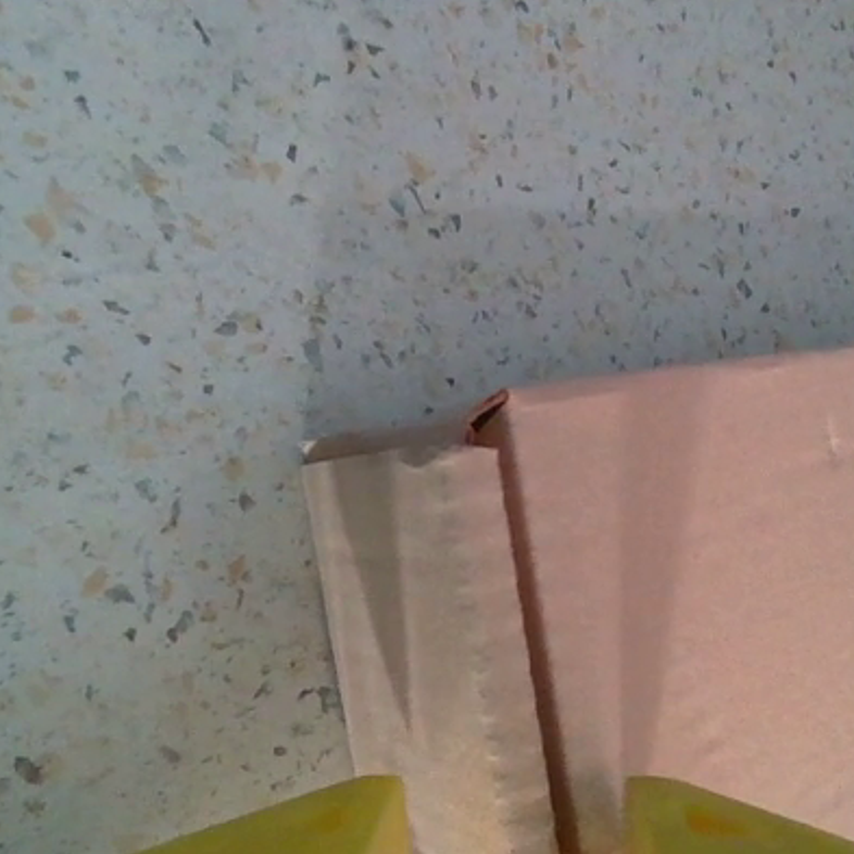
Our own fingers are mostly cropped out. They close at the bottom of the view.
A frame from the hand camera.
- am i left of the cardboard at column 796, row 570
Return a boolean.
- true
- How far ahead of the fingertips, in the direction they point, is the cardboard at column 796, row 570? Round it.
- I'd say 3 centimetres.
